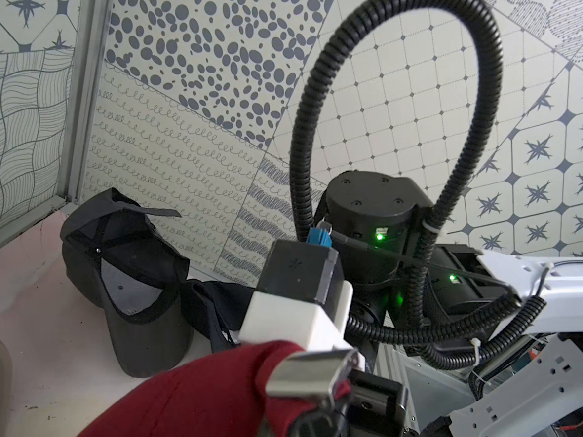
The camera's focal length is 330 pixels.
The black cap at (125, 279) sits 571 millimetres from the camera.
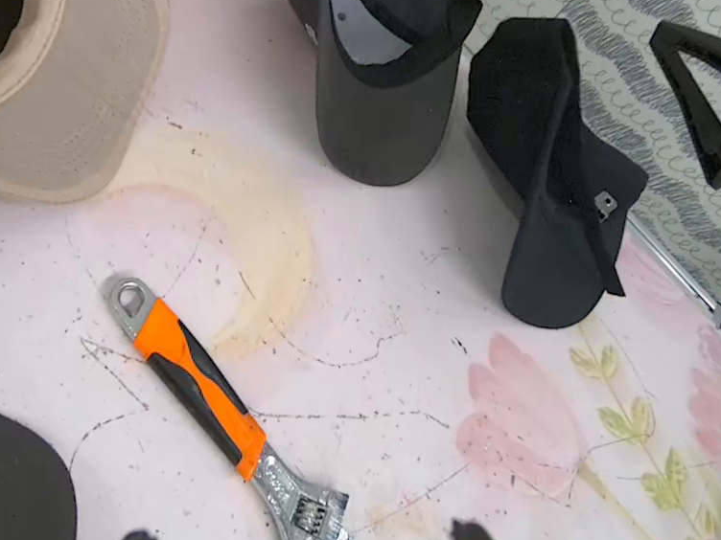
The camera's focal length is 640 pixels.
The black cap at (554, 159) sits 471 millimetres from the camera.
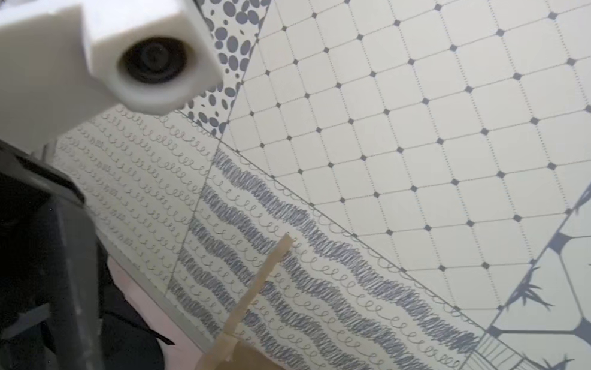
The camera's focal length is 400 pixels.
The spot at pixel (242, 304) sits 481 millimetres from the camera.
